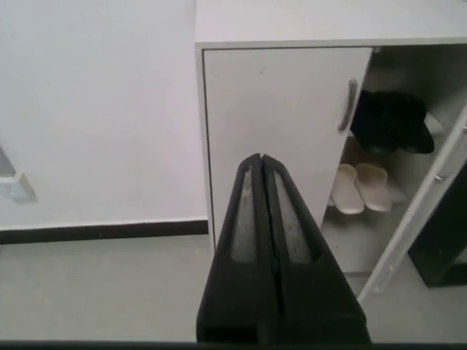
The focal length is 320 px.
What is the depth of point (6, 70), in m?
0.707
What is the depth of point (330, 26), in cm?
47.1
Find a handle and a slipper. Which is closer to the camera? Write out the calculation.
Handle: at (343, 125), depth ≈ 53.3 cm
Slipper: at (371, 181), depth ≈ 81.9 cm
Depths: 53.3 < 81.9
Closer: handle
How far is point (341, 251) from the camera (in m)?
0.923
